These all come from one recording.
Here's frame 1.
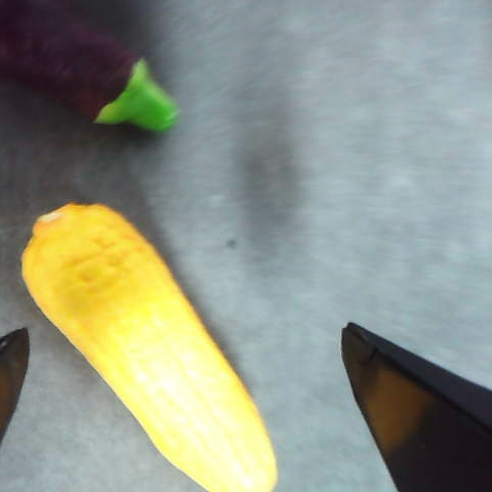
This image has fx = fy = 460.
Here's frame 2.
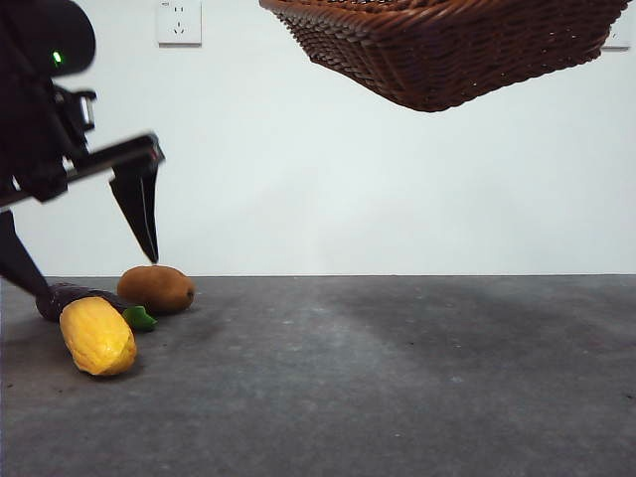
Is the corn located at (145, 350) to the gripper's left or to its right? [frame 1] left
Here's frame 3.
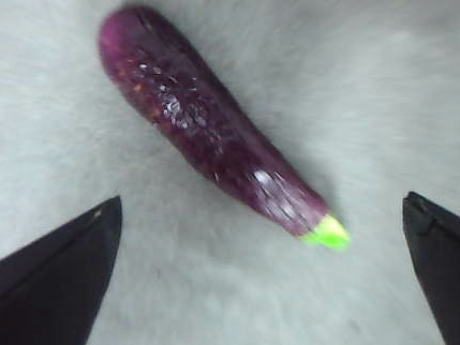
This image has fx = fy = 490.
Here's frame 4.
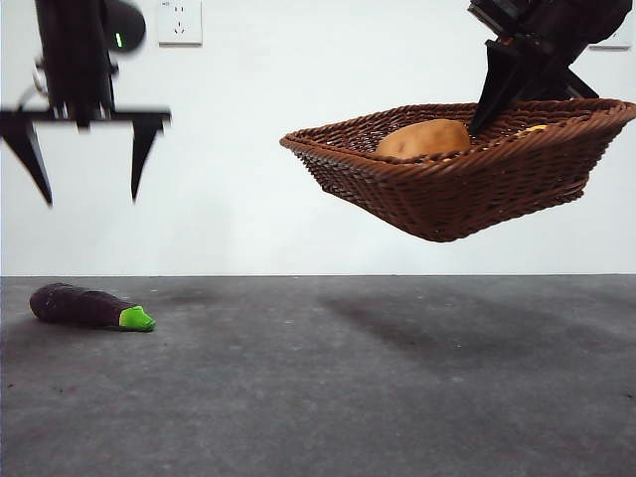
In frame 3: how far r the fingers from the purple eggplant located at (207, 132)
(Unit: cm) 11.6
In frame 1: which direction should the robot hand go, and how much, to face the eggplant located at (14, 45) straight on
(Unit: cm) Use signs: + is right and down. -5.7, -8.0
